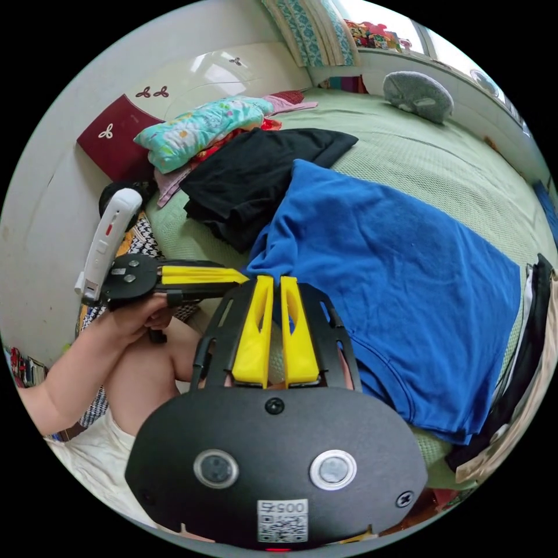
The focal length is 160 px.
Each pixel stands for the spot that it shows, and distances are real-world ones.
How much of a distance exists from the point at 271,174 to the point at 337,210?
16.1 cm

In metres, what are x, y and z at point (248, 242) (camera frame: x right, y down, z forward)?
(-0.055, -0.068, 0.267)

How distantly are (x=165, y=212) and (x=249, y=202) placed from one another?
1.529ft

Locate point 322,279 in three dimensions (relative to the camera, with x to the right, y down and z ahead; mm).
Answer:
(60, -4, 230)

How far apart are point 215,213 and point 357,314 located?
1.031 feet

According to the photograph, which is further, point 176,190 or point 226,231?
point 176,190

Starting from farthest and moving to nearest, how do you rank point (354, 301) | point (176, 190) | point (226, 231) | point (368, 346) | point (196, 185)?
1. point (176, 190)
2. point (196, 185)
3. point (226, 231)
4. point (354, 301)
5. point (368, 346)

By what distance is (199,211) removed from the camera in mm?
339

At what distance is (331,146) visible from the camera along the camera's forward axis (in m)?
0.305

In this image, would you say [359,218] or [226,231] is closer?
[359,218]

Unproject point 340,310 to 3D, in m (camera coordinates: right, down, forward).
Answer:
(0.080, 0.038, 0.207)

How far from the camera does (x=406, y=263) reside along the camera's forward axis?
0.199m

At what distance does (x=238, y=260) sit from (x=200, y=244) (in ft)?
0.453

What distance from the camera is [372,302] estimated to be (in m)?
0.200

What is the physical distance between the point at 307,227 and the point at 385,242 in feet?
0.406

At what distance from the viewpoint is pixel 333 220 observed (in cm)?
23.0

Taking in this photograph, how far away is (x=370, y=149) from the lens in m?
0.313

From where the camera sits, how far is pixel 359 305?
20.3 centimetres

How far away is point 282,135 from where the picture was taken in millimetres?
353

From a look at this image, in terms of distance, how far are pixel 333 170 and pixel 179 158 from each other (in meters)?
0.541

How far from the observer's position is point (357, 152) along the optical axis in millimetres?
316

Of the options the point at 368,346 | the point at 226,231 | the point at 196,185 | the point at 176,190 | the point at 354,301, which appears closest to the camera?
the point at 368,346
